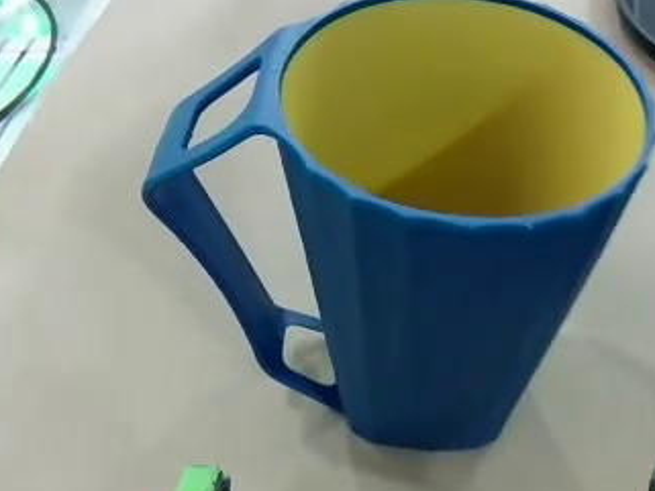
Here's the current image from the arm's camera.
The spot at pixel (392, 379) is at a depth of 0.174 meters.
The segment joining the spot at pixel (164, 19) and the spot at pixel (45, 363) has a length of 0.205 meters.
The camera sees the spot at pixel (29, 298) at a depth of 0.259 meters.
